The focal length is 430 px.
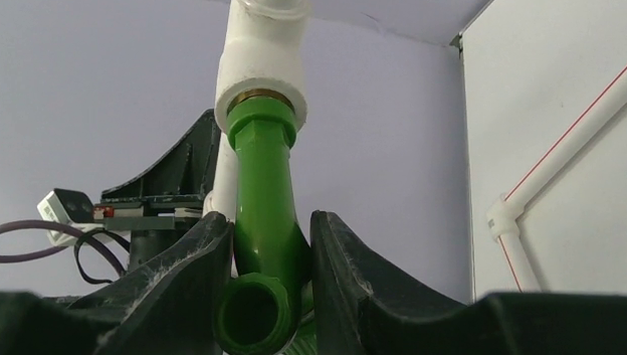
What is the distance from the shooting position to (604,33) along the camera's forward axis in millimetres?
486

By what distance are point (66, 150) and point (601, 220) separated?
68.0 cm

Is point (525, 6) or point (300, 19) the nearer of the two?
point (300, 19)

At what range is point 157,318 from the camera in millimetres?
66

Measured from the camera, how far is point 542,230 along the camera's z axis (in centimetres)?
53.5

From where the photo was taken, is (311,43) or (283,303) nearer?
(283,303)

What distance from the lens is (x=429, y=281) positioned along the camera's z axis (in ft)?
2.296

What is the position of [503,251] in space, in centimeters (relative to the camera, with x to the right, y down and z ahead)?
(23.5, 9.2, 55.8)

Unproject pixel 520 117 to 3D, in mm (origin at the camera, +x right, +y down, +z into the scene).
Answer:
(277, -81, 601)

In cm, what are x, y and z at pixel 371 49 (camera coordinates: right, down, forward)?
(10.5, -23.6, 80.8)

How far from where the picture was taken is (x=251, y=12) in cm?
16.9

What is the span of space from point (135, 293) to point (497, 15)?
733 mm

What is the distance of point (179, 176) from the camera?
346 mm

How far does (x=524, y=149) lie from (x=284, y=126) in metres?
0.510

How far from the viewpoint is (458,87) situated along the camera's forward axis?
32.79 inches

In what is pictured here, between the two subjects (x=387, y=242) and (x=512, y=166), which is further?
(x=387, y=242)

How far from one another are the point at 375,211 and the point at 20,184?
0.535 m

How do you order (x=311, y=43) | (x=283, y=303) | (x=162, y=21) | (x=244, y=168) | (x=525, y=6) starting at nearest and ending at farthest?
(x=283, y=303) → (x=244, y=168) → (x=525, y=6) → (x=162, y=21) → (x=311, y=43)

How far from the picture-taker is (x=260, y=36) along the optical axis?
6.83 inches

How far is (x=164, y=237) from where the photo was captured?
1.075ft

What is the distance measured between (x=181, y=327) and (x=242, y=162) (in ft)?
0.267

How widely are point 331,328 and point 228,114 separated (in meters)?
0.094

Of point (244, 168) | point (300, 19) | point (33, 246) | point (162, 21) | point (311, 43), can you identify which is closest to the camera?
point (244, 168)
